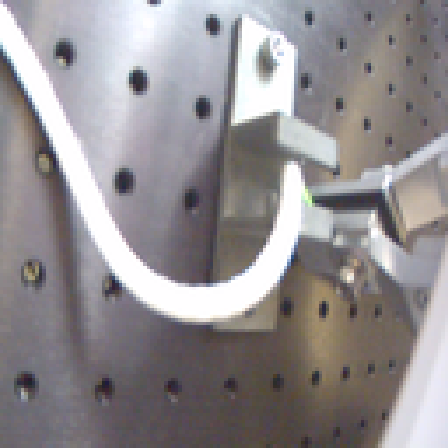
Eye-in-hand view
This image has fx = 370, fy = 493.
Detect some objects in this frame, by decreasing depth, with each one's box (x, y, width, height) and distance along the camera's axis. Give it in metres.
1. metal screw: [262, 32, 25, 38]; 0.136 m
2. silver metal bracket: [214, 18, 122, 314]; 0.111 m
3. metal screw: [35, 150, 21, 25]; 0.110 m
4. metal screw: [21, 259, 25, 28]; 0.103 m

